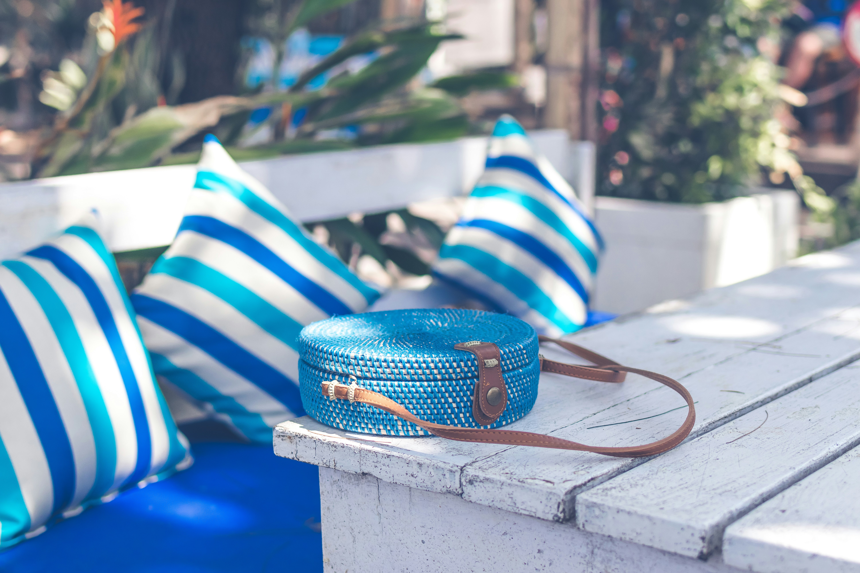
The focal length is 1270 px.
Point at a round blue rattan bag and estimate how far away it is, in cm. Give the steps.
Location: (414, 367)
Edges: (298, 372), (539, 363)
Size in pixels = √((539 − 298)² + (372 − 363)²) = 241 px
Actual size ≈ 22.1 cm
Depth = focal length × actual size / size in pixels = 1270 × 22.1 / 241 = 116.5 cm
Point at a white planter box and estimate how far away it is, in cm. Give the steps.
Location: (690, 247)
Edges: (600, 265), (796, 222)
Size in pixels = √((796 − 600)² + (265 − 222)²) = 201 px
Actual size ≈ 46.4 cm
Depth = focal length × actual size / size in pixels = 1270 × 46.4 / 201 = 293.2 cm
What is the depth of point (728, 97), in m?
3.07
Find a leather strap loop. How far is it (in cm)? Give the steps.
Location: (543, 439)
Edges: (323, 393), (695, 411)
Size in pixels = √((695 − 323)² + (411 − 393)²) = 372 px
Actual size ≈ 32.8 cm
Depth = focal length × actual size / size in pixels = 1270 × 32.8 / 372 = 112.0 cm
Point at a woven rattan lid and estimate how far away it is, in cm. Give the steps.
Location: (414, 343)
Edges: (300, 346), (536, 339)
Size in pixels = √((536 − 300)² + (346 − 339)²) = 236 px
Actual size ≈ 22.1 cm
Depth = focal length × actual size / size in pixels = 1270 × 22.1 / 236 = 118.9 cm
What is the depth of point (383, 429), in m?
1.14
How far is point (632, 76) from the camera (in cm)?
325.9
